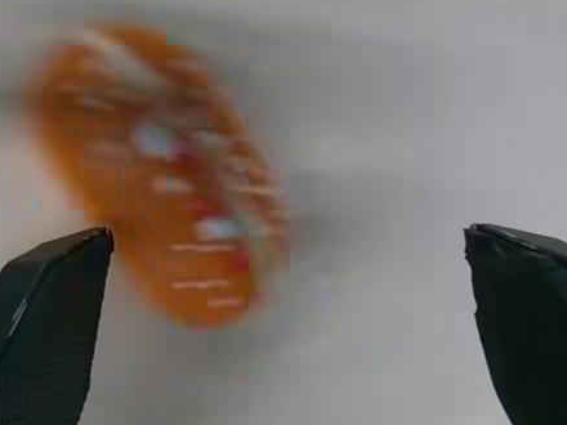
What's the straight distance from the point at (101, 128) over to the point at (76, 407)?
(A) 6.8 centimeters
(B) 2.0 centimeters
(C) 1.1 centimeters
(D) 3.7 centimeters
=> A
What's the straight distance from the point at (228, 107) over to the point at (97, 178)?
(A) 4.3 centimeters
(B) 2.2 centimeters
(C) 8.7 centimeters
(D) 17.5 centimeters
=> A
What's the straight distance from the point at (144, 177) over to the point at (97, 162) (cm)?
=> 1.2 centimeters.
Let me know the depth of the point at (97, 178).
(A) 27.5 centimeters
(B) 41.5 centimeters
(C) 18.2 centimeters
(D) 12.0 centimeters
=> D
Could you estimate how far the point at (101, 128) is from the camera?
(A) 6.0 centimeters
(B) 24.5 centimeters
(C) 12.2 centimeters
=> C
